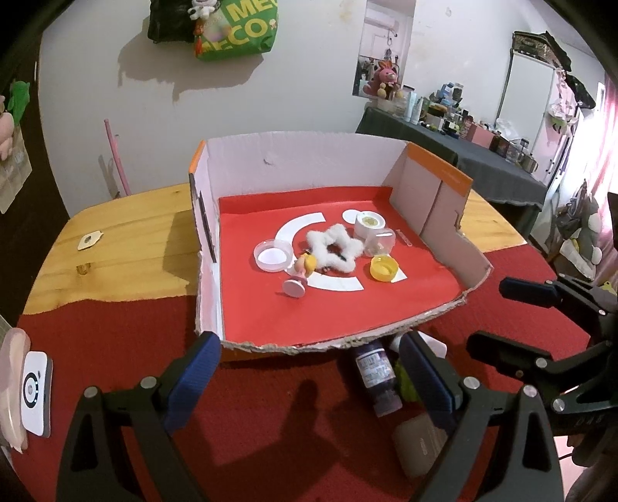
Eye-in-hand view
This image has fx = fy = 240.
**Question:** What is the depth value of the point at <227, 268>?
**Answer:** 23.5 cm

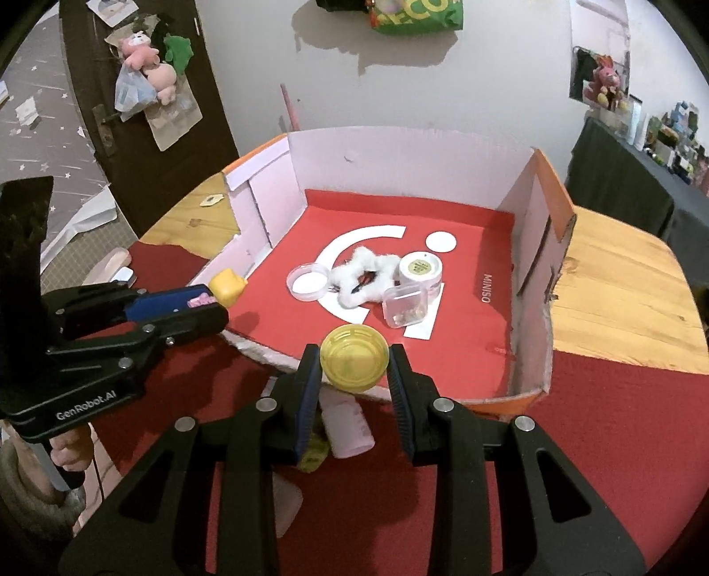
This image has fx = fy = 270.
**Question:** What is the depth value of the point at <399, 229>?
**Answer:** 29.8 cm

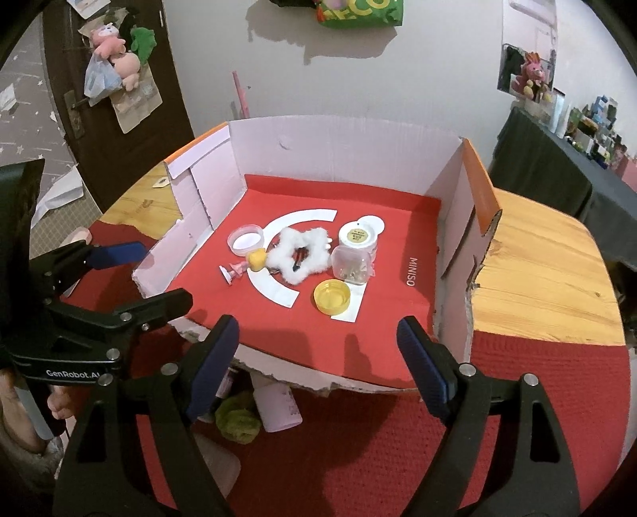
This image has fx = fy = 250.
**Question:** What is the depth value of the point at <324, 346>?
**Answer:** 17.8 cm

